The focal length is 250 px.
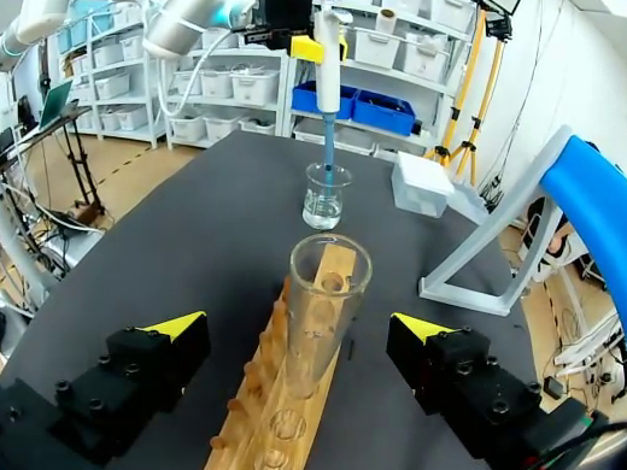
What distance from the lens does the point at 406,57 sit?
4.041 ft

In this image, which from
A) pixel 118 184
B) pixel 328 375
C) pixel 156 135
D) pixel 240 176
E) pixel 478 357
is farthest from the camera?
pixel 156 135

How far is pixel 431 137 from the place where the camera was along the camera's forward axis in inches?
63.58

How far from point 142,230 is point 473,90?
2376 millimetres

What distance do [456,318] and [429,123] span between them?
7.002 ft

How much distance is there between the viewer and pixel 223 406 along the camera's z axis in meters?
0.186

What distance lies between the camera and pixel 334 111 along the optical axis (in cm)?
27.3

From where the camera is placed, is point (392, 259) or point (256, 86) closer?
point (392, 259)

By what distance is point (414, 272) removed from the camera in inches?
13.59

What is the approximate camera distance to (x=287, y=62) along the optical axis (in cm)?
143.5

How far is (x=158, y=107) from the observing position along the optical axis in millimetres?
2089

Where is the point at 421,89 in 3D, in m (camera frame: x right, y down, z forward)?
(0.931, -1.214, 1.759)

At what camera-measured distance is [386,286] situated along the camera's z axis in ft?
1.057

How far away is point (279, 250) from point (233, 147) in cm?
35.0

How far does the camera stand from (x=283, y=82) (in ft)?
5.053

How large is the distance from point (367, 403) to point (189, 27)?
0.566 m

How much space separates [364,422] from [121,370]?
0.218 m

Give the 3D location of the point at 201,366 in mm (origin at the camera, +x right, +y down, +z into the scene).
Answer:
(-108, 132, 210)

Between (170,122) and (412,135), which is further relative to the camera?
(170,122)

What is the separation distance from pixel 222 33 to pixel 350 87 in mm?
1146

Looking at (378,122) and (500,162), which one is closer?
(378,122)

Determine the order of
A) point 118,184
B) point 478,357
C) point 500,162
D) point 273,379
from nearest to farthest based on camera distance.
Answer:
1. point 478,357
2. point 273,379
3. point 118,184
4. point 500,162

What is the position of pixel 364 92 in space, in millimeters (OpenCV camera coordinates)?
(446, -1196, 1873)
